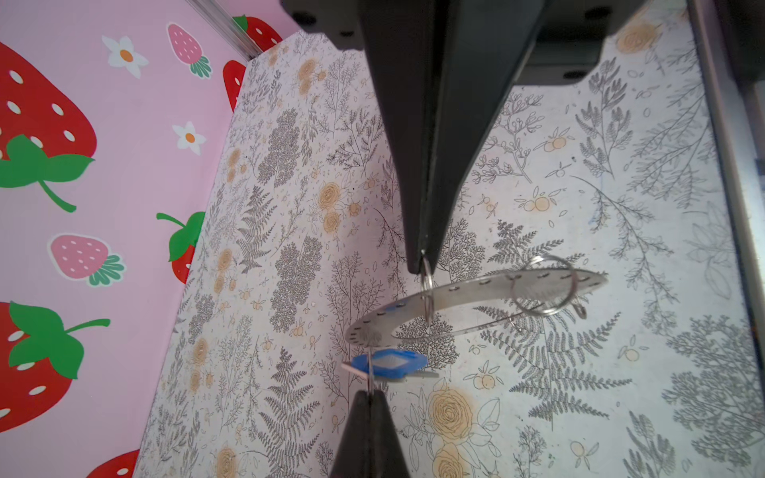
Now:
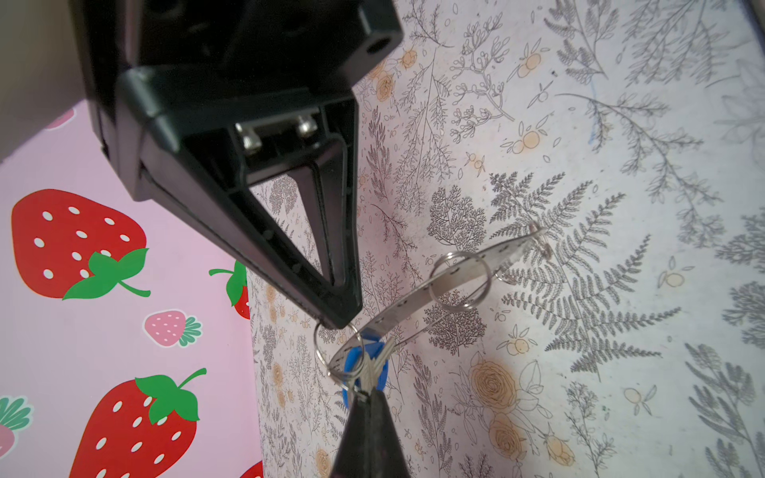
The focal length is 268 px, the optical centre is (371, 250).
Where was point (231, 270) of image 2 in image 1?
[182, 223]
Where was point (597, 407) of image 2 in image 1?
[544, 454]
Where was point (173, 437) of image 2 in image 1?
[33, 391]
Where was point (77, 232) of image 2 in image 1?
[8, 102]
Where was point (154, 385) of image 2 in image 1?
[33, 319]
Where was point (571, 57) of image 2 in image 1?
[589, 152]
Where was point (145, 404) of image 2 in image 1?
[10, 338]
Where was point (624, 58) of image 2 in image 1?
[630, 169]
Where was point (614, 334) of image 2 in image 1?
[574, 389]
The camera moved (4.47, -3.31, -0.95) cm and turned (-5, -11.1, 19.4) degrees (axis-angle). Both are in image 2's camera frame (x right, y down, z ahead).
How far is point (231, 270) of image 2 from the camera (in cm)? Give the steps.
In image 1: (182, 223)
Lens distortion: small
Corrected for the turn = (182, 223) rotated by (5, 11.1, -19.4) degrees = (248, 254)
Shift in x = 248 − 231 = 17 px
Pixels from centre = 248 − 371 = -123 px
Depth = (focal length × move right − pixels from centre × move ahead) / shift = (268 × 4.47 − (-123) × (-0.95)) / 17 = (1197.96 − 116.85) / 17 = 1081.11 / 17 = 63.6 cm
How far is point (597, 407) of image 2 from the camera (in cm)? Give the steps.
In image 1: (544, 454)
Lens distortion: small, but non-square pixels can throw off triangulation
Depth by eye ≈ 18.4 cm
